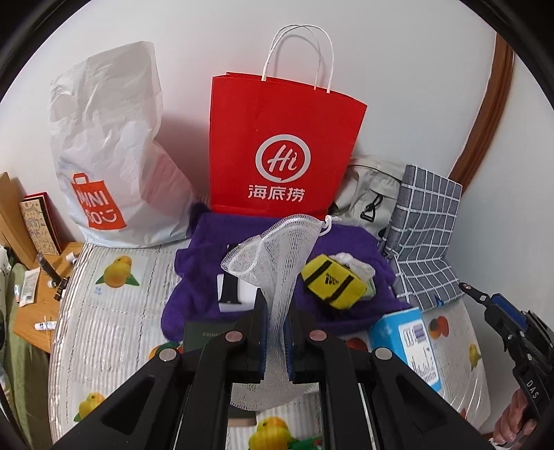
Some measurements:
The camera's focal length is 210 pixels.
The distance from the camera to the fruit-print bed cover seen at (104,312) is 24 cm.
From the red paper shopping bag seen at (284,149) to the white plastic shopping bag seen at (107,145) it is 24 cm.
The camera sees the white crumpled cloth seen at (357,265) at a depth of 35 cm.
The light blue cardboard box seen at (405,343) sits 24 cm from the camera.
